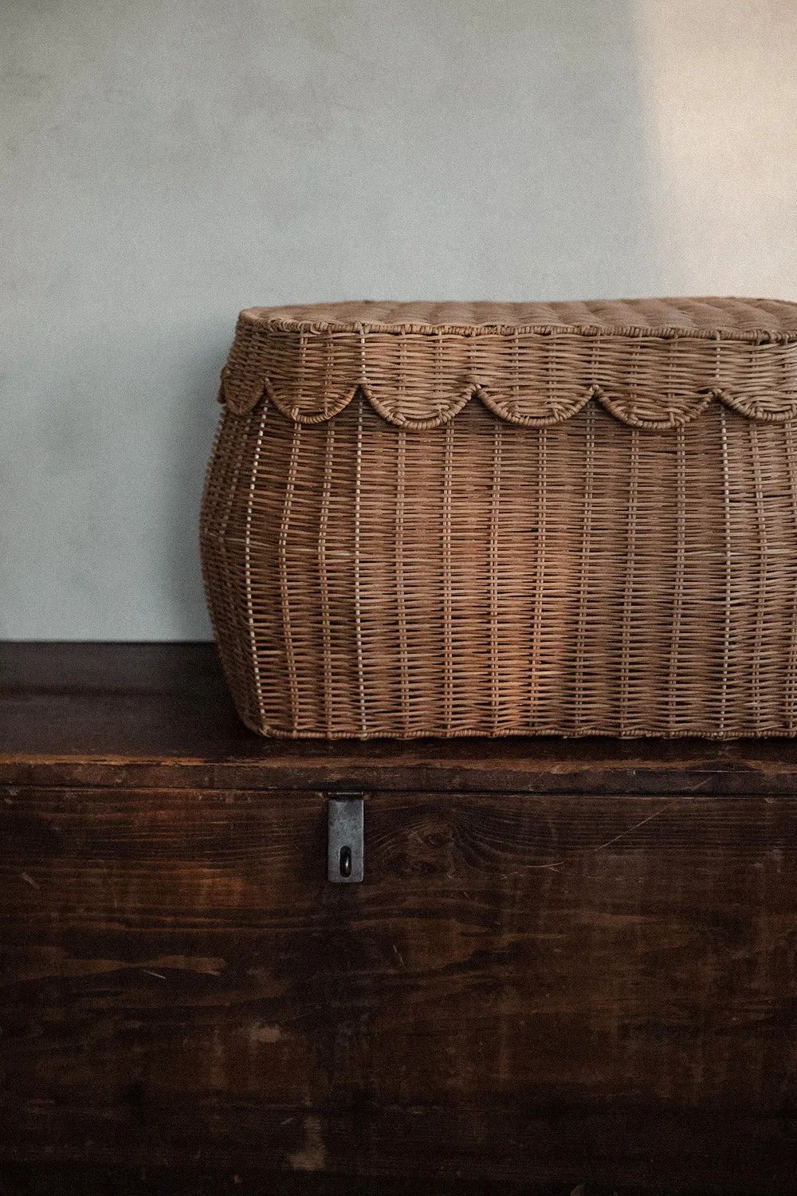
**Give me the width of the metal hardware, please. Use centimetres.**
3 cm.

